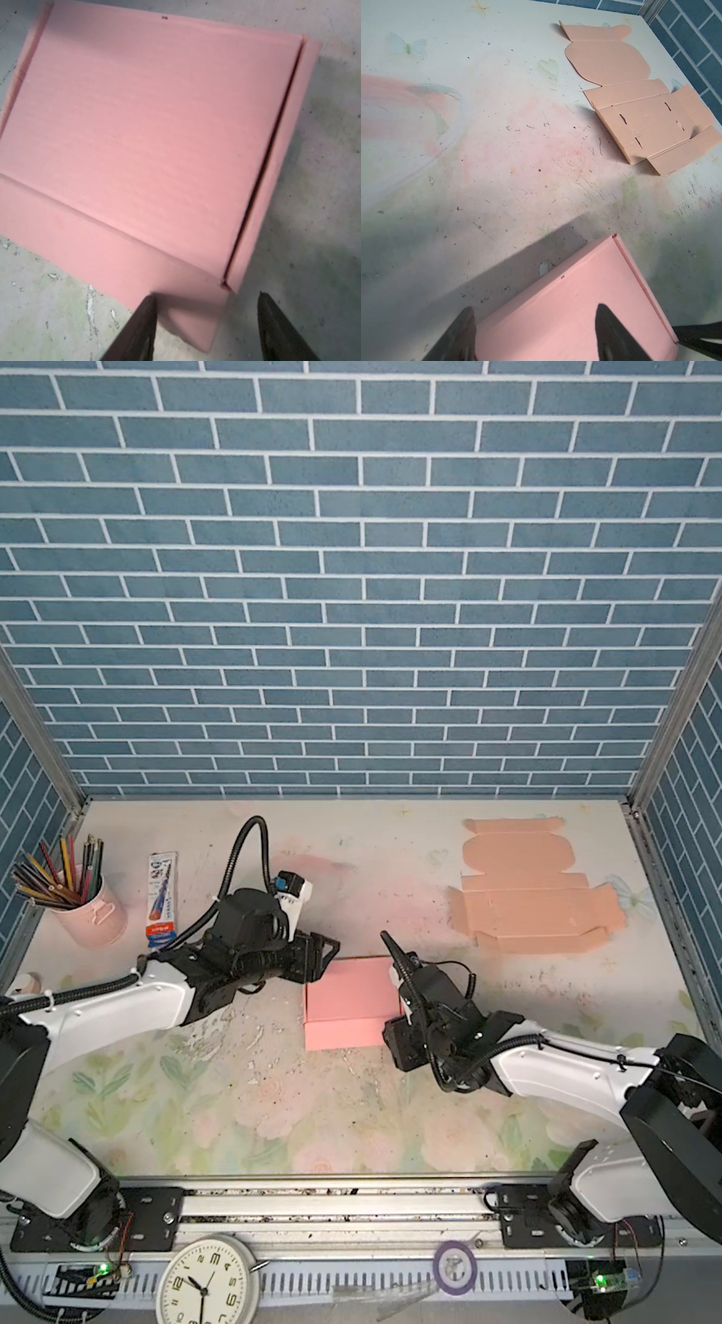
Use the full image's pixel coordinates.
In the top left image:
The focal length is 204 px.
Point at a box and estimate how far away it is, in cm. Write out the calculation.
Location: (145, 140)
Opposite edges: (92, 286), (182, 17)
Apparent size = √((182 − 92)² + (286 − 17)²) = 284 px
Actual size ≈ 13.9 cm
Distance from the camera = focal length × actual size / apparent size = 204 × 13.9 / 284 = 10.0 cm
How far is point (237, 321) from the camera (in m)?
0.115
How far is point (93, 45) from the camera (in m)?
0.108
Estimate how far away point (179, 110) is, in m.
0.093
